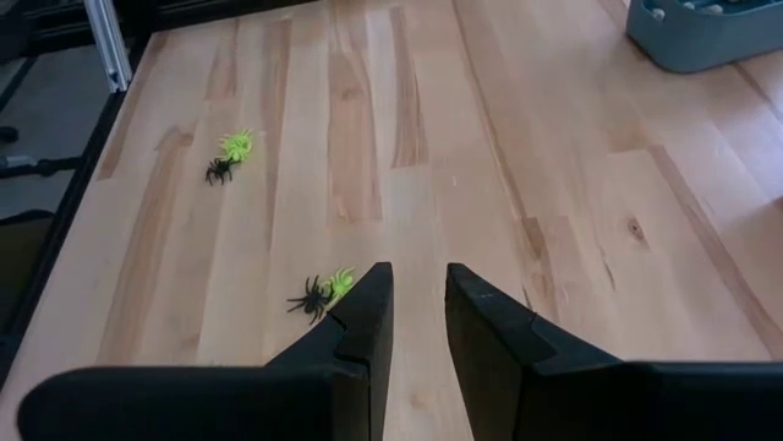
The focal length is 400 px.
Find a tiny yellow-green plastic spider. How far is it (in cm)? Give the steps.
Position in the image: (235, 142)
Edges: (220, 146), (251, 146)
Size in the image = 251 - 220 = 31 px
Physical size ~ 2.9 cm
Depth = focal length * physical size / size in the image = 400 * 2.9 / 31 = 37.4 cm
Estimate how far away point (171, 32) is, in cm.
49.5
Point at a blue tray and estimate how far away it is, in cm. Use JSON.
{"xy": [694, 38], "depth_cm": 30.1}
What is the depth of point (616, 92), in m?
0.33
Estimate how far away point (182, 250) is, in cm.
31.1
